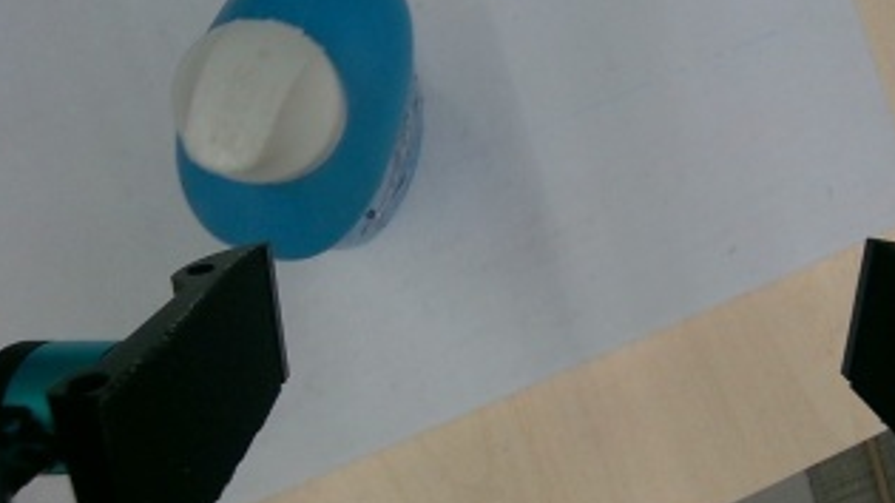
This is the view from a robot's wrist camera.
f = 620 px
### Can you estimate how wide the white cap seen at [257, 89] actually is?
Best guess: 3.1 centimeters.

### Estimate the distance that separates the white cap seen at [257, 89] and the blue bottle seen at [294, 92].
My estimate is 0.7 centimeters.

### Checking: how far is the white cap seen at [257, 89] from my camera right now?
Maybe 11.6 centimeters.

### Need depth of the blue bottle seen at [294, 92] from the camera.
Roughly 12.0 centimeters.

